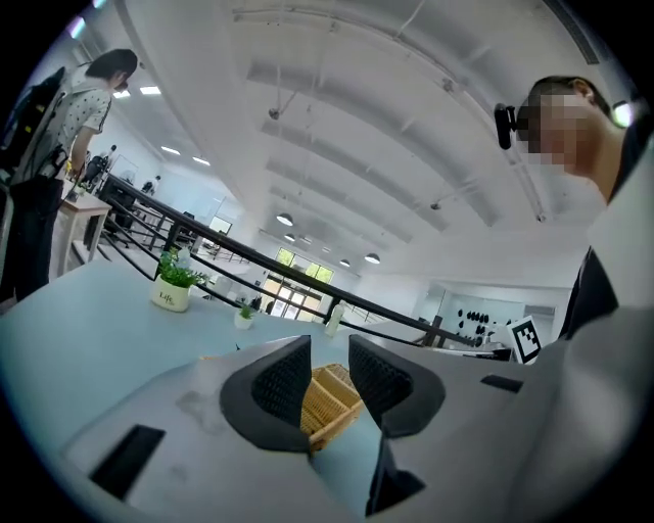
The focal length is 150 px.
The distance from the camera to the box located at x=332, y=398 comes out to 0.22 meters.
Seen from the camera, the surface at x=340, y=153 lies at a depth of 3.08 meters.
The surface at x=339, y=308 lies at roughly 0.84 meters from the camera.
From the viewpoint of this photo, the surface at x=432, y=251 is 4.12 meters away.
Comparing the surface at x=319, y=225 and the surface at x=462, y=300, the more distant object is the surface at x=319, y=225.
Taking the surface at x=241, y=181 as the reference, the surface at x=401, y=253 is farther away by 1.74 meters.
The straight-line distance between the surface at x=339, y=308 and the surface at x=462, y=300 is 5.42 meters.
